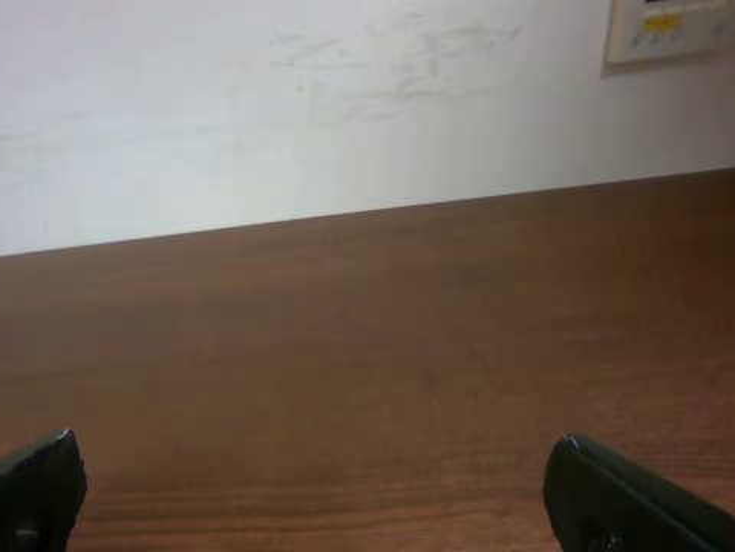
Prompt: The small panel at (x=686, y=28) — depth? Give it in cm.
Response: 56.8

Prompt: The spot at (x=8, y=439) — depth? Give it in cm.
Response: 32.8

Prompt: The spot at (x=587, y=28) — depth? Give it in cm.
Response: 56.0

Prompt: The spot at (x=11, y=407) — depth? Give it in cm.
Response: 35.6

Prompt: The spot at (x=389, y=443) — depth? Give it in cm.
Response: 31.0

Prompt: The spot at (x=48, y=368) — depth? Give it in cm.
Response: 39.4

